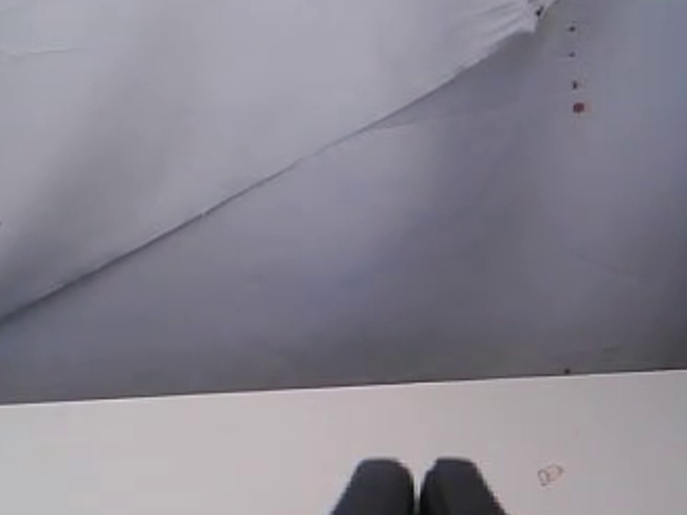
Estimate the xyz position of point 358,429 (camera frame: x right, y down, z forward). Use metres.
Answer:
(0.009, 0.110, 0.655)

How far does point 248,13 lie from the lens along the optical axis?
2.791ft

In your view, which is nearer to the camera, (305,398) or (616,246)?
(305,398)

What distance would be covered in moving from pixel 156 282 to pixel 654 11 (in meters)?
0.50

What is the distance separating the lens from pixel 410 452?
621 millimetres

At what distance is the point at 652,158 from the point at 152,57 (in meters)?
0.43

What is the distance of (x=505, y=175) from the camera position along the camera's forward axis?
2.989 feet

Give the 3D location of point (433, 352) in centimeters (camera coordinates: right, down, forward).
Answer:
(8.6, 9.0, 98.2)

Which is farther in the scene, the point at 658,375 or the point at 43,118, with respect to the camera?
the point at 43,118

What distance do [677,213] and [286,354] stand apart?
384 millimetres

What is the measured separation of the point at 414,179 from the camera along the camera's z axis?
3.003 ft

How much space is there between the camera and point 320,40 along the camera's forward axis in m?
0.86

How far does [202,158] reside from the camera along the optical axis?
906 mm

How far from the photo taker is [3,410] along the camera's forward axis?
0.73 m

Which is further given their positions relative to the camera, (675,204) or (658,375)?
(675,204)

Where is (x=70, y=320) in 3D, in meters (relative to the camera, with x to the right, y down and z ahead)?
(-0.254, 0.059, 0.983)

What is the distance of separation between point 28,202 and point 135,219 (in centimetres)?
9.0

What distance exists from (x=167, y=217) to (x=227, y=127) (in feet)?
0.34

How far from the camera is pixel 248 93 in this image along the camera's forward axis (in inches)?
34.60

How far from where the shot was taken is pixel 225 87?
878 mm

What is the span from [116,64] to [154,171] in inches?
3.79
